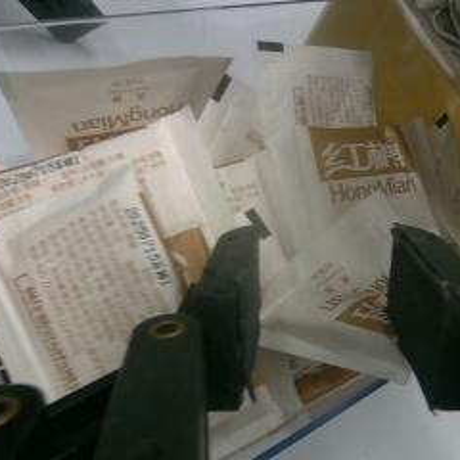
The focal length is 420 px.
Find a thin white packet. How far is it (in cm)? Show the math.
Position in the image: (77, 106)
Edges: (16, 116), (207, 98)
Size in pixels = √((207 - 16)² + (116 - 98)²) = 192 px
True size ≈ 5.7 cm
Depth = focal length × true size / size in pixels = 420 × 5.7 / 192 = 12.5 cm
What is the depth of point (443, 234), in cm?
15.3
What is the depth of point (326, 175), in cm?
13.8
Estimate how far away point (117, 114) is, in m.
0.14
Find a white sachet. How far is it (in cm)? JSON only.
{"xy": [66, 271], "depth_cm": 9.5}
